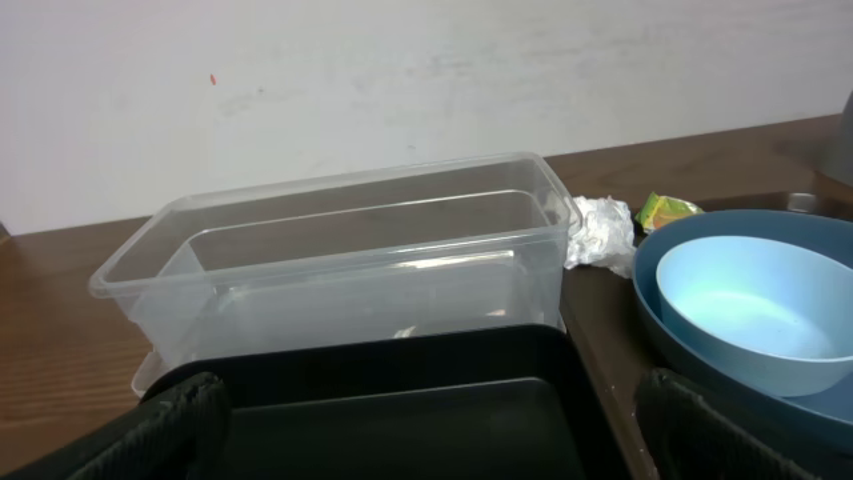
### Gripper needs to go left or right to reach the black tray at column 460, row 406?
Right

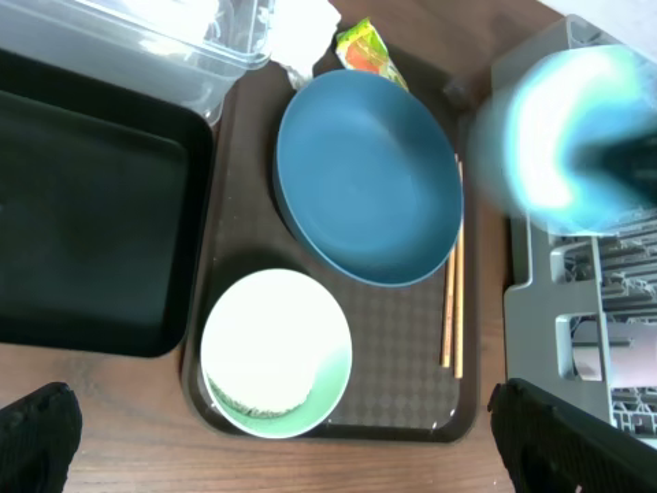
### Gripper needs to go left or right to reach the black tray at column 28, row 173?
Left

